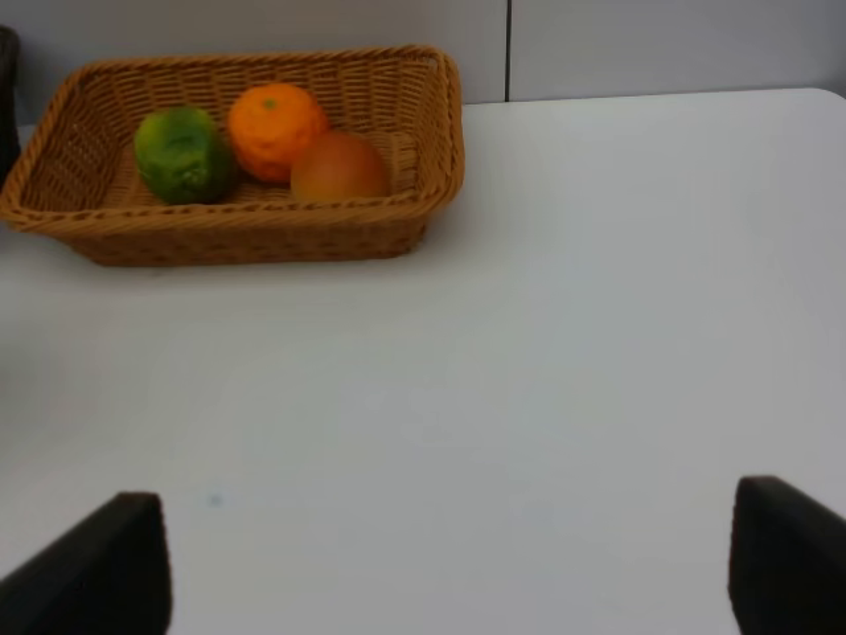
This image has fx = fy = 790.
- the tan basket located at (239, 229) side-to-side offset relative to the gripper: 11.4 centimeters left
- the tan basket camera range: 48.9 centimeters
